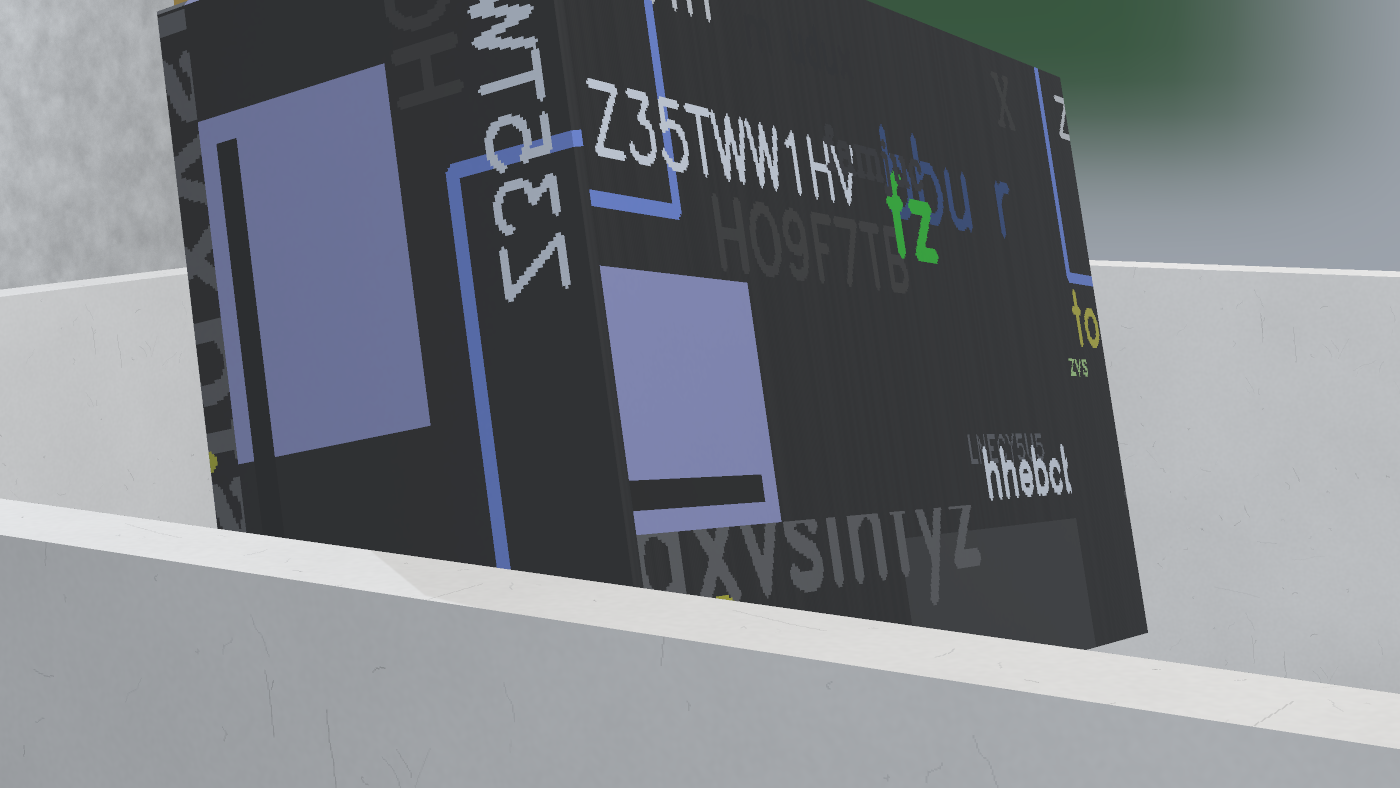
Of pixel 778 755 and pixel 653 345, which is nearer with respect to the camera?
pixel 778 755

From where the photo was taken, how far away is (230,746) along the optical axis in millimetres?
182

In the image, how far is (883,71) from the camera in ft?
1.02

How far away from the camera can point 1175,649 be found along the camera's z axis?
1.444 feet

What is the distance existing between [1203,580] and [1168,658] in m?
0.02

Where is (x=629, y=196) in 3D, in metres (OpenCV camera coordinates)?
(-0.008, -0.023, 0.241)

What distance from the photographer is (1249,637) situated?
1.415 feet

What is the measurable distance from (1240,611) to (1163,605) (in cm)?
1.7

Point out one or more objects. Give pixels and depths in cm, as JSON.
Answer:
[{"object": "box", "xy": [654, 302], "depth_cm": 24.2}]

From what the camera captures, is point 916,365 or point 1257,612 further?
point 1257,612

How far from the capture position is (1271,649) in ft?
1.41

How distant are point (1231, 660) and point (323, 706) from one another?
0.975ft

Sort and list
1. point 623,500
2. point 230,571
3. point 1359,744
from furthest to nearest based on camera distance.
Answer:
point 623,500
point 230,571
point 1359,744

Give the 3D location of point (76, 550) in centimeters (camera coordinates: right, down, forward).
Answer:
(-5.7, 1.4, 18.9)

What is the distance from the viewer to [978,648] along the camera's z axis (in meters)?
0.15

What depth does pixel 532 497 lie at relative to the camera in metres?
0.24

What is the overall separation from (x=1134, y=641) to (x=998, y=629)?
142 mm

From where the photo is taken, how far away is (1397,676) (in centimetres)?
41.6
